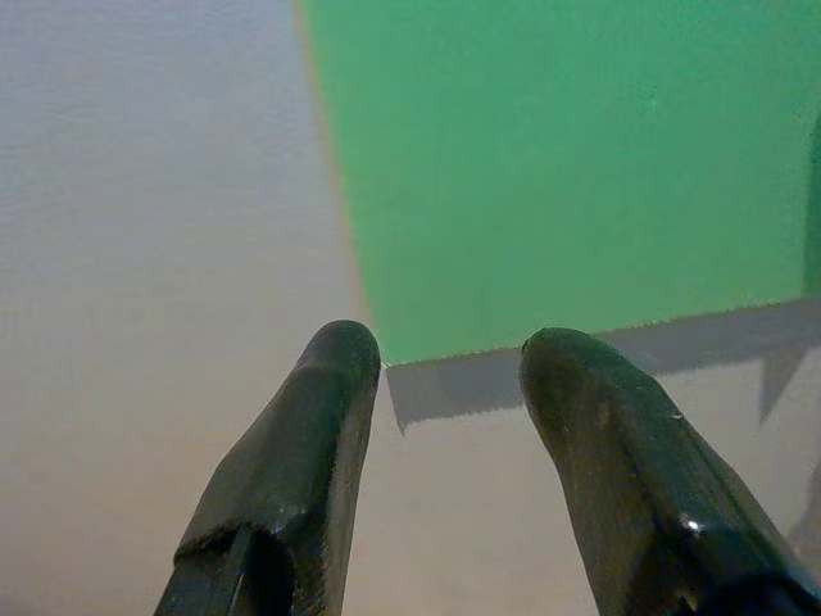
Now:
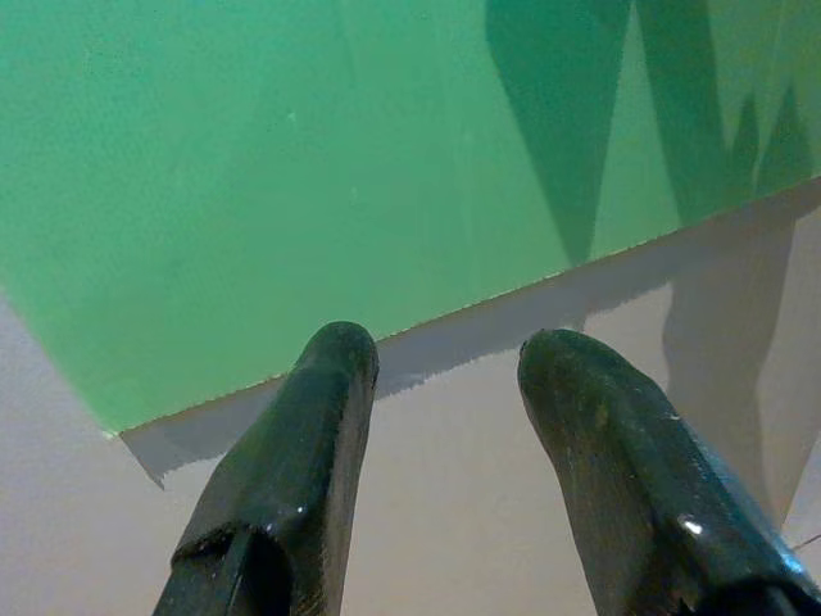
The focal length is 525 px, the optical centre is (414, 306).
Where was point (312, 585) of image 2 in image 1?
on the gripper
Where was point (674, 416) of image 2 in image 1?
on the gripper
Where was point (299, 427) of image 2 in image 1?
on the gripper
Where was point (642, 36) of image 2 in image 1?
out of view
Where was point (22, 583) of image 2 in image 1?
hidden
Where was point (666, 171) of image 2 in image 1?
out of view
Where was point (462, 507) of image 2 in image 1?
hidden
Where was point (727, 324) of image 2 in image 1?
out of view
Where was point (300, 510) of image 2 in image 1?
on the gripper
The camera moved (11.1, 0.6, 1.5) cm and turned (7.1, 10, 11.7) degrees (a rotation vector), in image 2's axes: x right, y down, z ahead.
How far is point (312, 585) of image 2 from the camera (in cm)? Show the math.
Same point in image 1: it moves with the camera, so can't triangulate
Estimated depth: about 6.3 cm
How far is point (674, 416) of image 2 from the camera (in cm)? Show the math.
Same point in image 1: it moves with the camera, so can't triangulate
Estimated depth: about 6.8 cm
